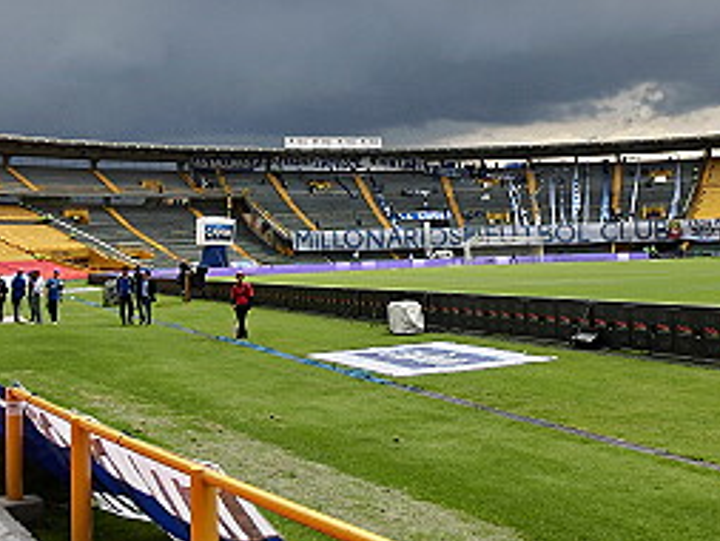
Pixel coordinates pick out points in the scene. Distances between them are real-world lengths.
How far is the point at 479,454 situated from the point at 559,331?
10337mm

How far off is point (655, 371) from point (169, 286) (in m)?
28.5

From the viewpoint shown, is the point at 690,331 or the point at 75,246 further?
the point at 75,246

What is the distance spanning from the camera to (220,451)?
10.1 meters

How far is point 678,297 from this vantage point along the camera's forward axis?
2937 centimetres

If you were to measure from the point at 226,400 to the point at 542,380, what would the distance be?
4.77 metres

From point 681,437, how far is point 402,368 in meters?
6.45

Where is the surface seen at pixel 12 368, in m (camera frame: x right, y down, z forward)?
(-5.90, 1.62, 17.08)

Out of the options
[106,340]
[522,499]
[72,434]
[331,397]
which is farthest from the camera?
[106,340]

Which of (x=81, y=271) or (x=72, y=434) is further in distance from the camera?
(x=81, y=271)

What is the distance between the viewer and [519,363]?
669 inches

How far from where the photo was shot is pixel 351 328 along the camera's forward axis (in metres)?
24.4

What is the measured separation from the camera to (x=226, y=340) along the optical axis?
72.3 feet

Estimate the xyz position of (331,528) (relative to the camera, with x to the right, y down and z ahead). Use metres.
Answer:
(-0.09, 0.87, 3.46)

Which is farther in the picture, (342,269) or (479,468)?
(342,269)

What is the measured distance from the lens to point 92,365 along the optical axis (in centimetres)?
1746

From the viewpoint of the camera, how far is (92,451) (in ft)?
19.2

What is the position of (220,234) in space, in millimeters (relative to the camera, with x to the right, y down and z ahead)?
(-6687, -1787, 47217)

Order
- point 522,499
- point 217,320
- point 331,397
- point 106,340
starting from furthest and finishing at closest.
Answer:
1. point 217,320
2. point 106,340
3. point 331,397
4. point 522,499

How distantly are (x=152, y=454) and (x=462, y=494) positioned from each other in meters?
4.02

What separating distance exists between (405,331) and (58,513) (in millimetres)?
15537

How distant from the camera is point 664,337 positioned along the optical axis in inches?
686

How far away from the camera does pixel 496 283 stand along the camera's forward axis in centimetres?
4053
